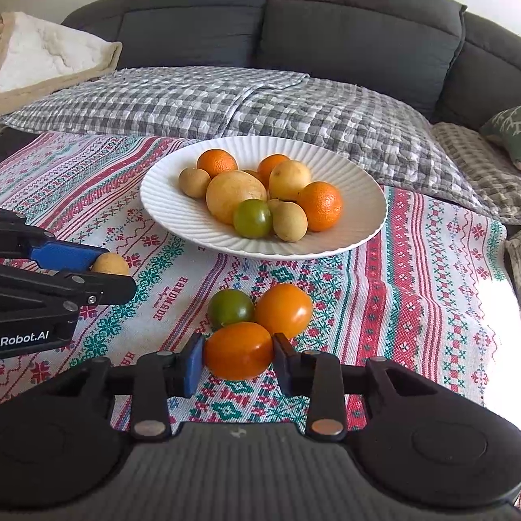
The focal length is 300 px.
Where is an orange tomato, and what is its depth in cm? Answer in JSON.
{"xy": [239, 352], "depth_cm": 13.0}
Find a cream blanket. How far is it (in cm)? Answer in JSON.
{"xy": [21, 58], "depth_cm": 72.0}
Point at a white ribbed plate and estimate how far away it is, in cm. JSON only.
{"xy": [187, 217], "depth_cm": 22.8}
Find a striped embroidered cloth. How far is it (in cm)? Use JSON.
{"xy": [425, 297], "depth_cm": 19.4}
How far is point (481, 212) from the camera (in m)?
0.256
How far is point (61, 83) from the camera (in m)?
0.749
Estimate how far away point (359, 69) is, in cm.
61.8
